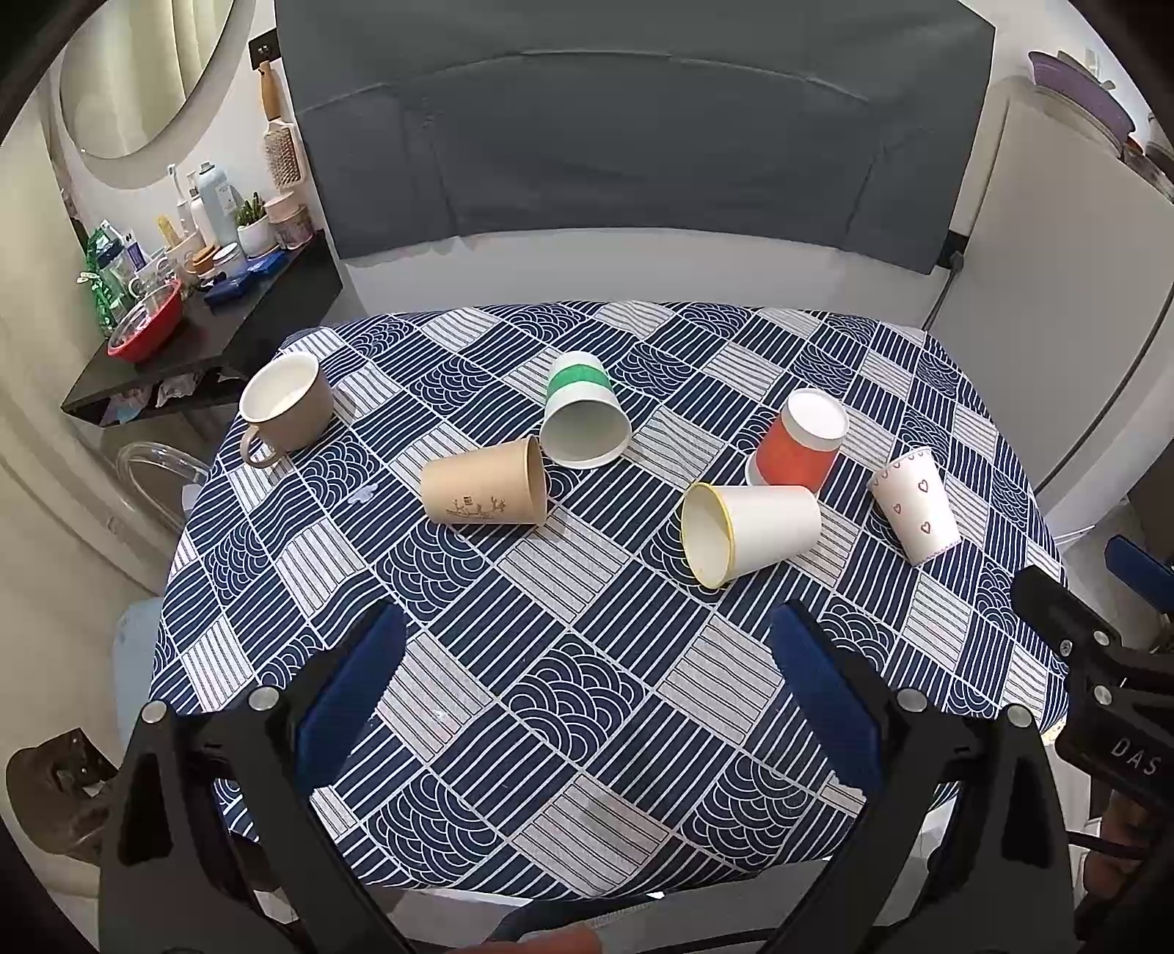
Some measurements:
How far should the jaws open to grab the white cup at (735, 531)? Use cm. Answer in JSON.
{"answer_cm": 5.7}

How far should the jaws open to grab the brown paper cup at (491, 485)? Use cm. Answer in JSON.
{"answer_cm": 5.2}

How big is the brown paper cup at (491, 485) along its longest side? Use cm. Answer in JSON.
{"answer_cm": 9.8}

Which is further off, the white cup at (735, 531) or the tan mug at (275, 415)? Answer in JSON.
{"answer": "tan mug"}

